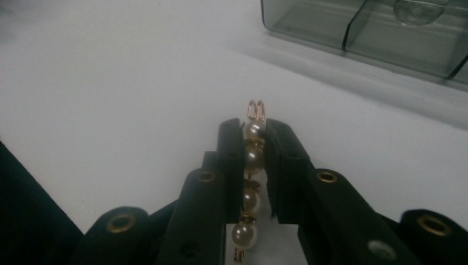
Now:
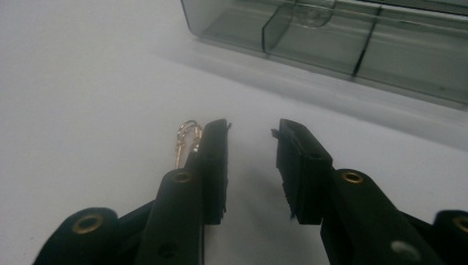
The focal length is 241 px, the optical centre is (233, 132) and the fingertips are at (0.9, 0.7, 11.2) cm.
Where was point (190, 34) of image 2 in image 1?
[261, 27]
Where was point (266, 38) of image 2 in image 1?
[349, 34]
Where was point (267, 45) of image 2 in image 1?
[348, 42]
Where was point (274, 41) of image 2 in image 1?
[352, 38]
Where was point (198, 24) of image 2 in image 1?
[271, 17]
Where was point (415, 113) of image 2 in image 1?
out of view
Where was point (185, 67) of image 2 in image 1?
[257, 61]
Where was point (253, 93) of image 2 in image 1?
[330, 91]
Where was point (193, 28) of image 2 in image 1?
[266, 20]
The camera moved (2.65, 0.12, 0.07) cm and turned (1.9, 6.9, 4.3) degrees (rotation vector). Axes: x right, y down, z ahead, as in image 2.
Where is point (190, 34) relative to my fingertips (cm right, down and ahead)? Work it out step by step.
Match in image 1: (261, 27)
Lens distortion: small
Without the rotation = (261, 27) rotated by (-1.9, -6.9, -4.3) degrees = (224, 36)
Shift in x = 224 - 190 = 34 px
Pixels from centre = 224 - 233 = -9 px
Depth = (focal length · move right - pixels from centre · move ahead) / shift = (241 · 2.65 - (-9) · 0.07) / 34 = (638.65 - (-0.63)) / 34 = 639.28 / 34 = 18.8 cm
Right of the camera = (x - centre x) · depth / focal length = (190 - 233) · 18.8 / 241 = -3.4 cm
Down from the camera = (y - centre y) · depth / focal length = (34 - 132) · 18.8 / 241 = -7.6 cm
From the fingertips = (right, down, depth) - fingertips = (-3.4, -7.6, 18.8) - (0.9, 0.7, 11.2) = (-4.3, -8.3, 7.6) cm
Between the fingers? no
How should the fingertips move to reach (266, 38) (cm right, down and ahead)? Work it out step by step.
Match in image 1: (349, 34)
Lens distortion: small
Without the rotation = (349, 34) rotated by (-1.9, -6.9, -4.3) degrees = (307, 41)
Shift in x = 307 - 266 = 41 px
Pixels from centre = 307 - 233 = 74 px
Depth = (focal length · move right - pixels from centre · move ahead) / shift = (241 · 2.65 - 74 · 0.07) / 41 = (638.65 - 5.18) / 41 = 633.47 / 41 = 15.5 cm
Right of the camera = (x - centre x) · depth / focal length = (266 - 233) · 15.5 / 241 = 2.1 cm
Down from the camera = (y - centre y) · depth / focal length = (38 - 132) · 15.5 / 241 = -6.0 cm
From the fingertips = (right, down, depth) - fingertips = (2.1, -6.0, 15.5) - (0.9, 0.7, 11.2) = (1.2, -6.7, 4.3) cm
Between the fingers? no
